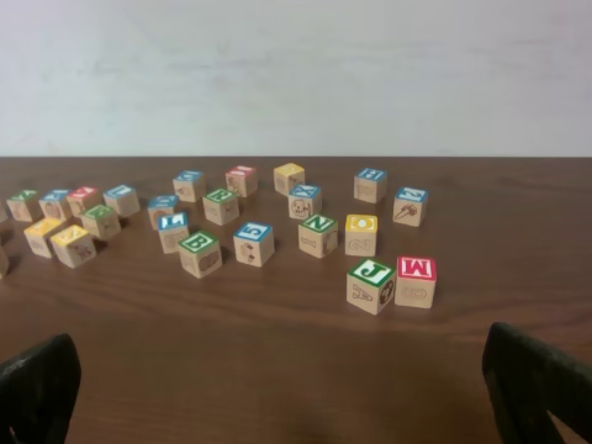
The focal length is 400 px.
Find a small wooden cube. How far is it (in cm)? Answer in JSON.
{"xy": [370, 278], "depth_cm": 32.4}
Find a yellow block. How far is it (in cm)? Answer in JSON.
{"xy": [363, 223], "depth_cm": 39.2}
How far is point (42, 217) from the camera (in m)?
0.521
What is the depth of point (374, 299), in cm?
32.3
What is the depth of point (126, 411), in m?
0.273
